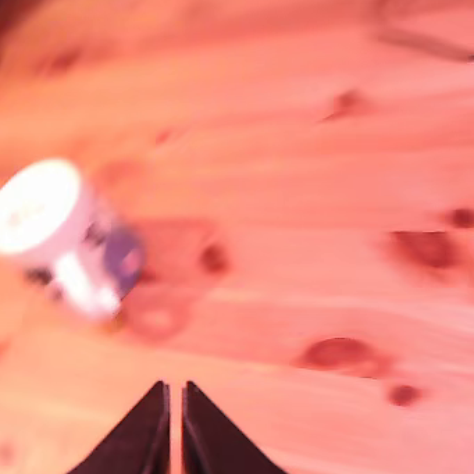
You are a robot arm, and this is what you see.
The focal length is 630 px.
What width must the gripper clear to close on the cup at (46,223)?

7.0 centimeters

Tell me how long the cup at (46,223) is, end to end.

11.0 centimeters

Depth estimate for the cup at (46,223), please.

39.4 centimeters

